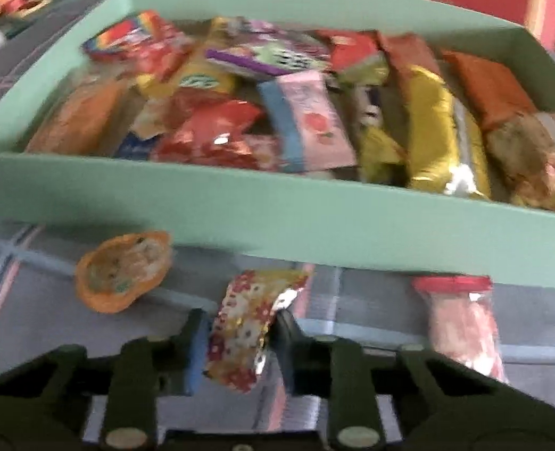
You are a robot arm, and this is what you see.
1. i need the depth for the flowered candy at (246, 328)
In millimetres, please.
Close to 125 millimetres.
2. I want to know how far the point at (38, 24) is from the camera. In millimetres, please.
Close to 399 millimetres.
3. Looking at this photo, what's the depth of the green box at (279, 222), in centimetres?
It's 16.9 centimetres away.
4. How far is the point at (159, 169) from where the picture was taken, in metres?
0.151 metres from the camera.
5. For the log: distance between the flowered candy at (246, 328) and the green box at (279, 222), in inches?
Around 2.2 inches.
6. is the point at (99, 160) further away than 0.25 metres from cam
No.
